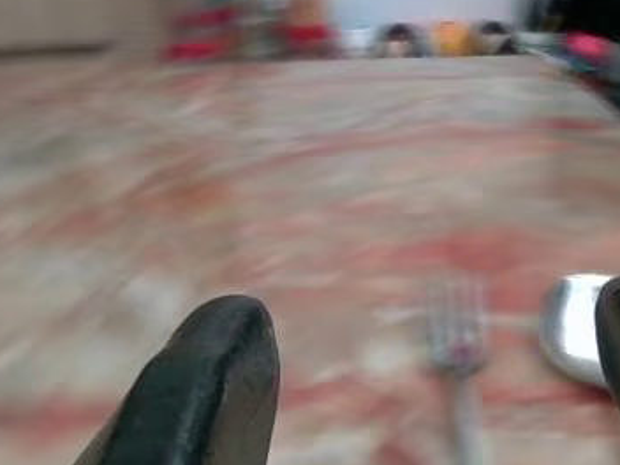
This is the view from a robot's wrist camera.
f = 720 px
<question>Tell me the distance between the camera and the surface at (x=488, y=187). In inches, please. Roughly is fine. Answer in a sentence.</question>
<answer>The picture puts the surface at (x=488, y=187) at a depth of 17 inches.</answer>
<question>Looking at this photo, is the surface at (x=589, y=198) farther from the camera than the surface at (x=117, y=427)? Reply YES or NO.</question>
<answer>YES</answer>
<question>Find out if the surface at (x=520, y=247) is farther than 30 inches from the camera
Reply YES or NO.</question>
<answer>NO</answer>
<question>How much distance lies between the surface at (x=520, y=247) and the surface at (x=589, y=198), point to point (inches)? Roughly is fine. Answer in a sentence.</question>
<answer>Measured in 3D, the distance from the surface at (x=520, y=247) to the surface at (x=589, y=198) is 3 inches.</answer>
